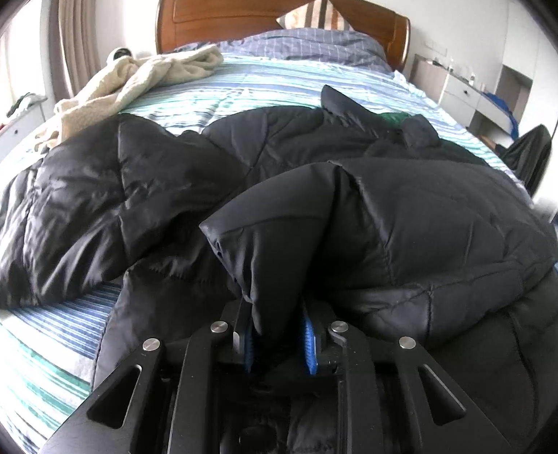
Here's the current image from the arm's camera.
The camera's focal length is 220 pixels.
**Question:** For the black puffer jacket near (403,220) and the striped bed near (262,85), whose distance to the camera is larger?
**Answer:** The striped bed

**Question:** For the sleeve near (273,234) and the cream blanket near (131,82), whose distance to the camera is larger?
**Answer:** The cream blanket

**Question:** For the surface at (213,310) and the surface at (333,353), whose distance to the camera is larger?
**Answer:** The surface at (213,310)

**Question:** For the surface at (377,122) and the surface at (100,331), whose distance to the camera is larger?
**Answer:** The surface at (377,122)

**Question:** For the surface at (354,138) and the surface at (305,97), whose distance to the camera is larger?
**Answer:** The surface at (305,97)

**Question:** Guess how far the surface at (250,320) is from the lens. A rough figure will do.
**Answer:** 84 mm

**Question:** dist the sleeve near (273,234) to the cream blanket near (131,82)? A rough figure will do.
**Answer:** 482 mm

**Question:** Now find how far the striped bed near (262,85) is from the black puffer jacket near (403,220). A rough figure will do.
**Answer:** 476 mm

